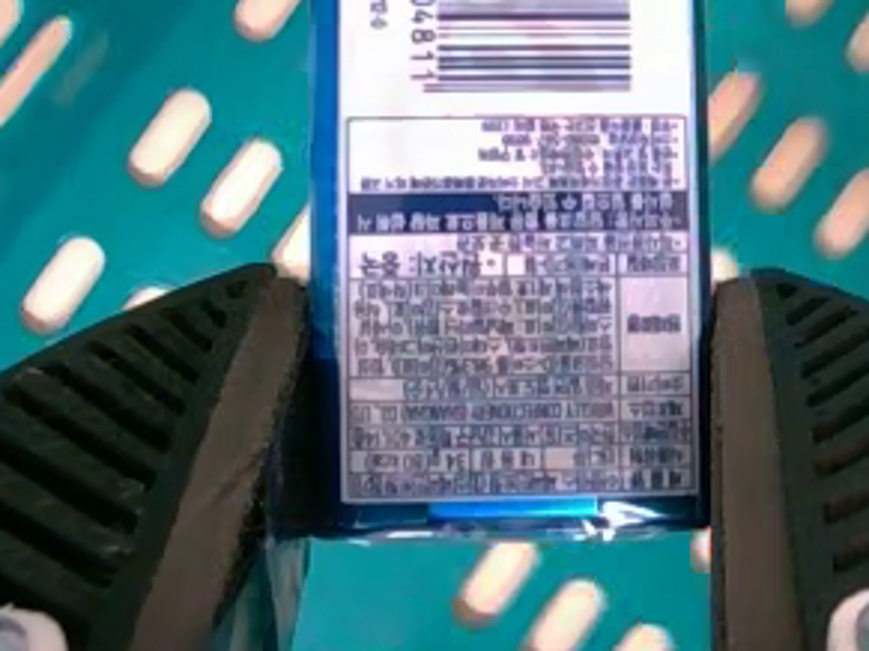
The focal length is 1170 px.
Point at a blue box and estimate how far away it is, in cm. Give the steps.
Location: (518, 174)
Opposite edges: (312, 145), (700, 141)
Size in the image = sqrt((700 - 312)^2 + (145 - 141)^2) = 388 px
True size: about 3.9 cm
Distance from the camera = focal length * true size / size in the image = 1170 * 3.9 / 388 = 11.8 cm
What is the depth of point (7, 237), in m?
0.232
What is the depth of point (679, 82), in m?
0.118
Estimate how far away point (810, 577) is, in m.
0.079
